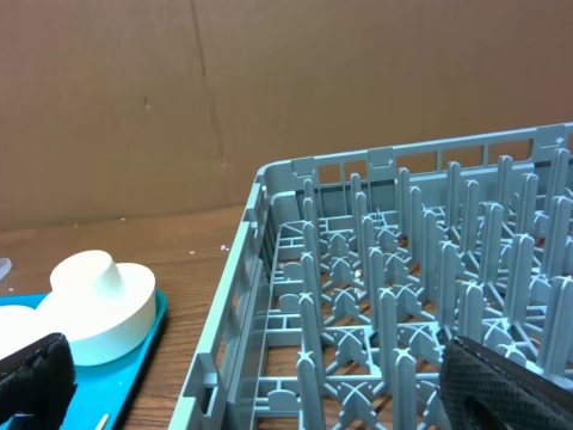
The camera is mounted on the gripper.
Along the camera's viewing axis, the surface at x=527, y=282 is 12.4in out.
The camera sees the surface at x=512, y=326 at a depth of 12.8in.
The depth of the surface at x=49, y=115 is 24.0in.
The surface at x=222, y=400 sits 8.8in from the camera.
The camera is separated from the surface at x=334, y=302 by 14.7in.
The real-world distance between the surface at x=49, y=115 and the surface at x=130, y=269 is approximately 15.1in.
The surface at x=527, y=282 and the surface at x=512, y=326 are 1.5in apart.
